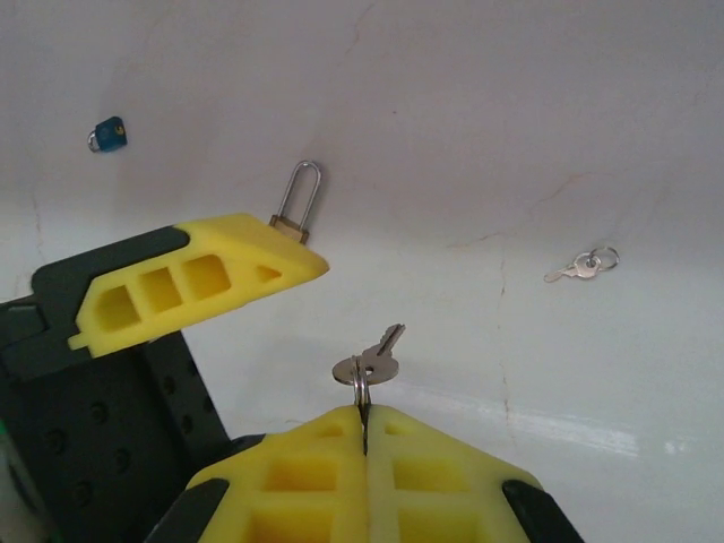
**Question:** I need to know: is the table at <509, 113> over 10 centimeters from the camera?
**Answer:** yes

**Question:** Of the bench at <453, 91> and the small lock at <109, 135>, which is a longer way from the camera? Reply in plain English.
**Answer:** In this photo, of the bench at <453, 91> and the small lock at <109, 135>, the more distant one is the small lock.

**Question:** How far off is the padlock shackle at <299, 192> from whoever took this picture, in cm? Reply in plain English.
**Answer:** The camera is separated from the padlock shackle at <299, 192> by 32.5 centimeters.

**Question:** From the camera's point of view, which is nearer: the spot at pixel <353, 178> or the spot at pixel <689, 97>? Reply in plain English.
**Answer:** Out of the spot at pixel <353, 178> and the spot at pixel <689, 97>, closest to the camera is the spot at pixel <689, 97>.

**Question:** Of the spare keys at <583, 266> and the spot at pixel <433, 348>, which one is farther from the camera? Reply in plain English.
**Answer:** When the spot at pixel <433, 348> and the spare keys at <583, 266> are compared by camera distance, the farther is the spot at pixel <433, 348>.

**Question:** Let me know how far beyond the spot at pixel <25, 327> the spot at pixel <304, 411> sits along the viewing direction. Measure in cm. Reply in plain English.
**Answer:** From the camera, the spot at pixel <304, 411> is more distant than the spot at pixel <25, 327> by 23.8 centimeters.

